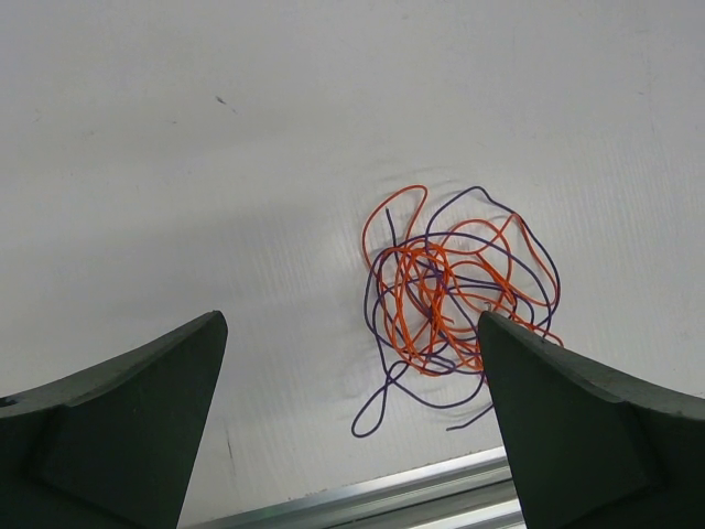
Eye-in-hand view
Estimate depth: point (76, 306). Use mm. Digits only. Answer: 279
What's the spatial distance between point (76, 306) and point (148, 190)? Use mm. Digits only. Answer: 88
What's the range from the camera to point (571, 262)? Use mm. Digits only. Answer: 297
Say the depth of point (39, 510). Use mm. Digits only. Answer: 68
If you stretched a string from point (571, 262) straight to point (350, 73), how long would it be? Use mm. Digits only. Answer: 201
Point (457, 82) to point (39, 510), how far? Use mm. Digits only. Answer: 305
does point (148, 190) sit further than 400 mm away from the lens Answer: No
